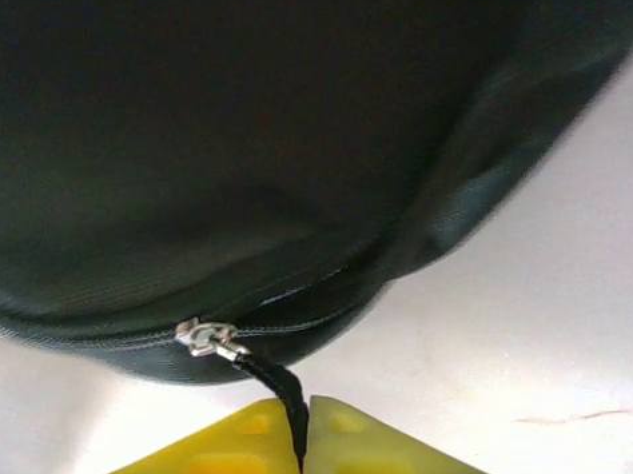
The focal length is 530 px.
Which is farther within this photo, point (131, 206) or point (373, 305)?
point (373, 305)

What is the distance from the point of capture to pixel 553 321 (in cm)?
18.6

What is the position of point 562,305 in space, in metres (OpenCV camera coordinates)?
(0.085, 0.024, 0.184)

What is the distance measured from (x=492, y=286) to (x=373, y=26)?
0.099m

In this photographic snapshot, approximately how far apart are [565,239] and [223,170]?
11.8 cm

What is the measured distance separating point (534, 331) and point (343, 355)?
7.2cm

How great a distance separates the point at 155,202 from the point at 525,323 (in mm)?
134

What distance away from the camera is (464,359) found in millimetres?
197

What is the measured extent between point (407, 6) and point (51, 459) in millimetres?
283

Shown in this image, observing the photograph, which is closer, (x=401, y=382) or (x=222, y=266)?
(x=222, y=266)

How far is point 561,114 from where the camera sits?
0.167 metres

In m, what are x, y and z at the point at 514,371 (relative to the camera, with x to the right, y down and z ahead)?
(0.071, 0.049, 0.191)

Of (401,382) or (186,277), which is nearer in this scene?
(186,277)

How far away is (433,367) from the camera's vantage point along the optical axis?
0.201 meters

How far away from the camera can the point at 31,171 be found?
16.1cm

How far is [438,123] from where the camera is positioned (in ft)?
0.535

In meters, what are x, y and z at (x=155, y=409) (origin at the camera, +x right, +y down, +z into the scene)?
(-0.078, 0.083, 0.249)

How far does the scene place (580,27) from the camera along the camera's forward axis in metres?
0.162

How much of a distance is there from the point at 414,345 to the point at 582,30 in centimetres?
12.0

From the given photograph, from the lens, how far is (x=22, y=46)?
6.82 inches

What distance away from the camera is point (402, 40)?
6.58 inches
